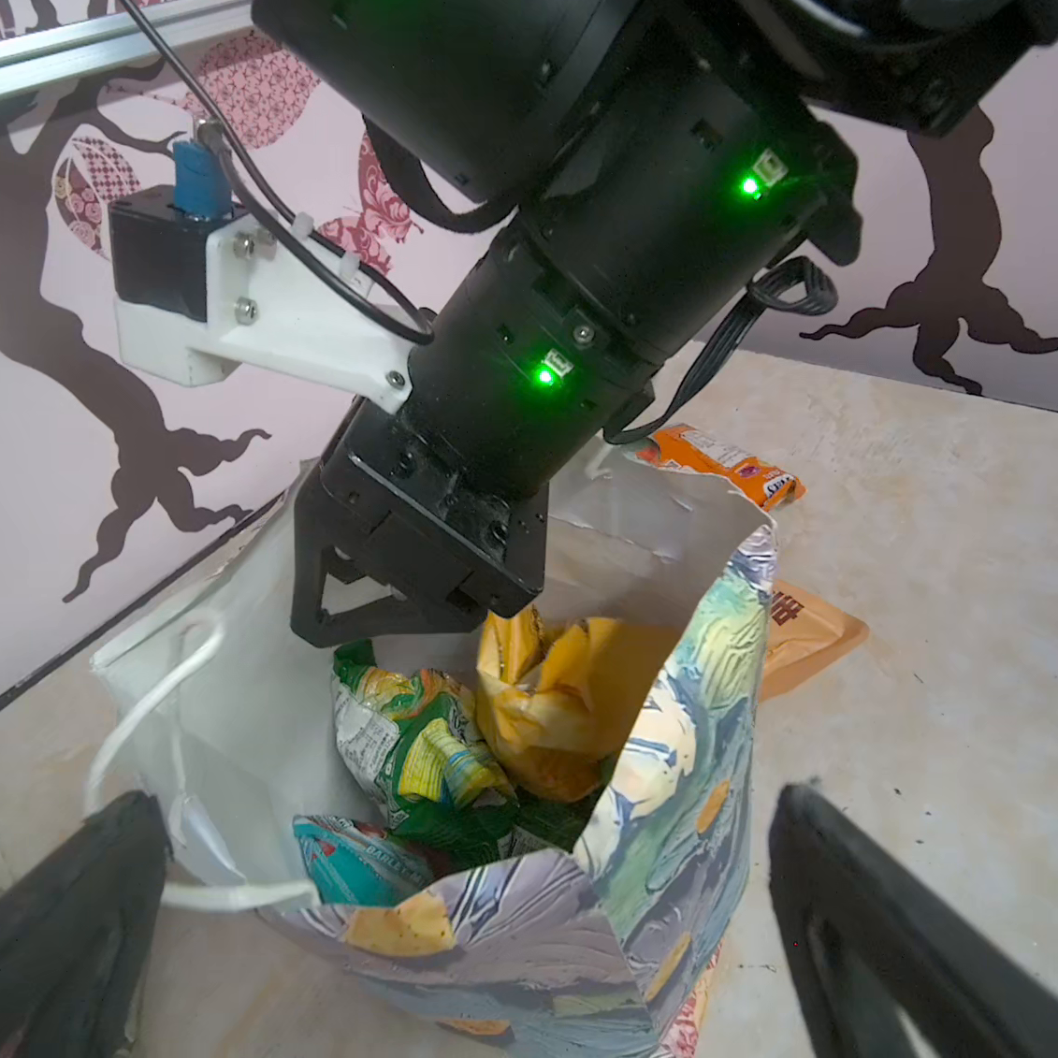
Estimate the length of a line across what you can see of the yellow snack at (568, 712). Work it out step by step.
Physical size: about 8.4 cm
Endpoints: (554, 800), (583, 620)
Apparent size = sqrt((583 - 554)^2 + (800 - 620)^2) = 182 px
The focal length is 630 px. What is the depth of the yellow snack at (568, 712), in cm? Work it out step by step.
Depth = focal length * physical size / apparent size = 630 * 8.4 / 182 = 29.1 cm
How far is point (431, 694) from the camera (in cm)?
31.8
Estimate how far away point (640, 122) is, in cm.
13.5
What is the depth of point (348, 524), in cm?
17.8
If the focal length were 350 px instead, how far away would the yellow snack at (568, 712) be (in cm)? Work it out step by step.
Depth = focal length * physical size / apparent size = 350 * 8.4 / 182 = 16.2 cm
